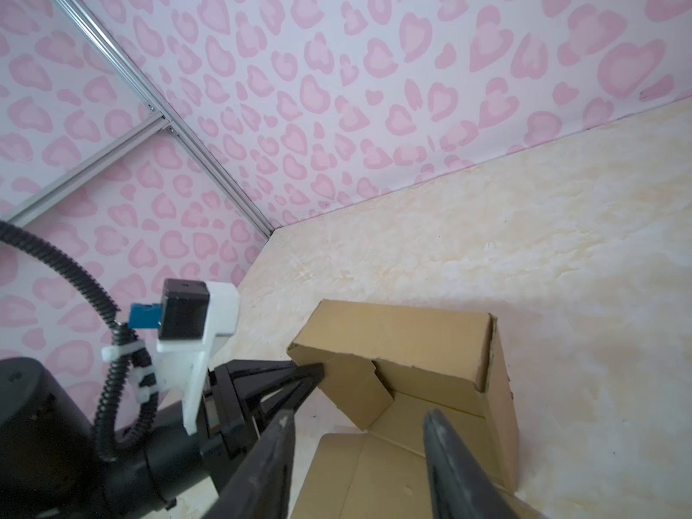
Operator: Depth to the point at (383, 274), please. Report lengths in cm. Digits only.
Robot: 50.3
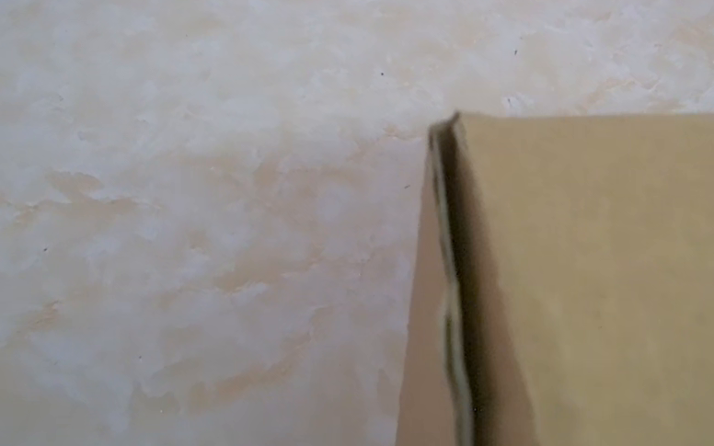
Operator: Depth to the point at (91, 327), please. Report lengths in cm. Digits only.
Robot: 31.6
